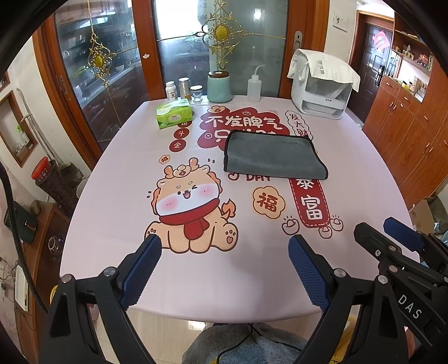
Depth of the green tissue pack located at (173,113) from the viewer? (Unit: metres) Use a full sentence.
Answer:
The distance from the camera to the green tissue pack located at (173,113) is 0.564 metres.
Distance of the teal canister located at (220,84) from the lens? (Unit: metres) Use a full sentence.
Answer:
The range from the camera to the teal canister located at (220,84) is 0.635 metres.
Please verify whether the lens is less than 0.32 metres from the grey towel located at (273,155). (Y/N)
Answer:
N.
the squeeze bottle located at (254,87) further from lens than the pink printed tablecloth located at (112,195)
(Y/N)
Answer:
Y.
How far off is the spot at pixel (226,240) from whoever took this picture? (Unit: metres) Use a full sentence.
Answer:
In this image, the depth of the spot at pixel (226,240) is roughly 0.352 metres.
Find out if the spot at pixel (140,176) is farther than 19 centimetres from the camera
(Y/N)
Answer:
Y.
